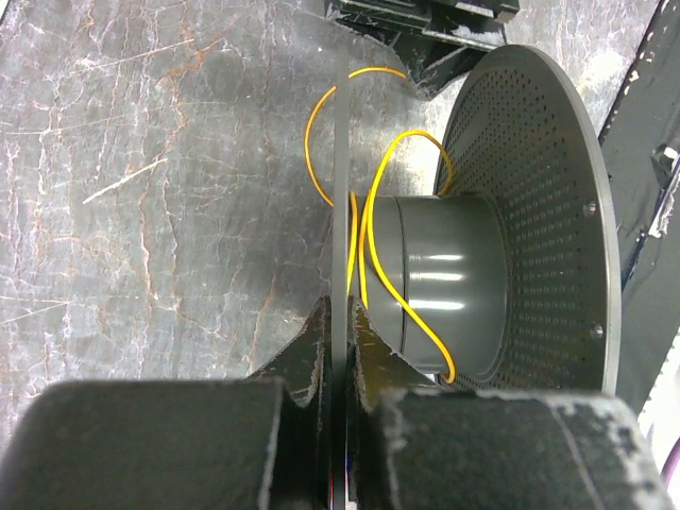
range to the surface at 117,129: 30 centimeters
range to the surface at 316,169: 31 centimeters
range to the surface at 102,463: 3 centimeters
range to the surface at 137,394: 3 centimeters
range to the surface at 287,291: 31 centimeters
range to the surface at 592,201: 11 centimeters
